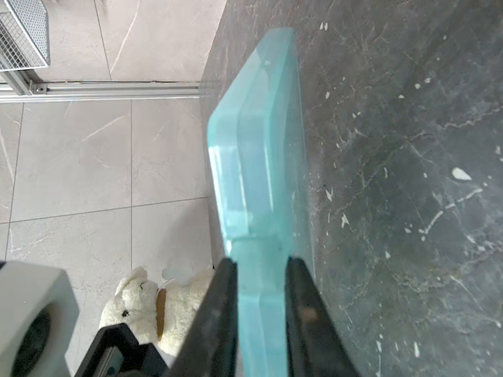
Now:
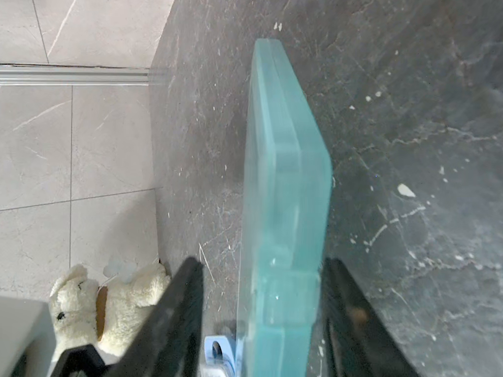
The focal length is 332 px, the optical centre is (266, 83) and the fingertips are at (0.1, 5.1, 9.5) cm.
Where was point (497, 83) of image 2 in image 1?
out of view
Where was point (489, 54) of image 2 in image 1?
out of view
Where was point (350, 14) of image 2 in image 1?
[395, 5]
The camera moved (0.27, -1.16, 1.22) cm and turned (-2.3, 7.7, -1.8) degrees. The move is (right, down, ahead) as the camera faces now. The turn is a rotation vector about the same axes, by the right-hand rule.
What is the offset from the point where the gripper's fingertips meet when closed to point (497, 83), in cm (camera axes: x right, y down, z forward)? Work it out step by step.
Same point in image 1: out of view, so can't triangulate
Depth by eye ≈ 12.5 cm
Right of the camera = (x - centre x) × depth / focal length = (497 - 266) × 12.5 / 332 = 8.7 cm
Down from the camera = (y - centre y) × depth / focal length = (83 - 83) × 12.5 / 332 = 0.0 cm
Offset = (right, down, depth) - fingertips = (8.7, 0.0, 12.5) - (0.1, 5.1, 9.5) = (8.6, -5.1, 3.0) cm
If I closed now, would that point be between the fingertips? no
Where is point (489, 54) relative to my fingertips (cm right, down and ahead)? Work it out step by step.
Same point in image 1: out of view, so can't triangulate
Depth by eye ≈ 12.7 cm
Right of the camera = (x - centre x) × depth / focal length = (489 - 266) × 12.7 / 332 = 8.5 cm
Down from the camera = (y - centre y) × depth / focal length = (54 - 83) × 12.7 / 332 = -1.1 cm
Offset = (right, down, depth) - fingertips = (8.5, -1.1, 12.7) - (0.1, 5.1, 9.5) = (8.4, -6.2, 3.2) cm
If I closed now, would that point be between the fingertips? no
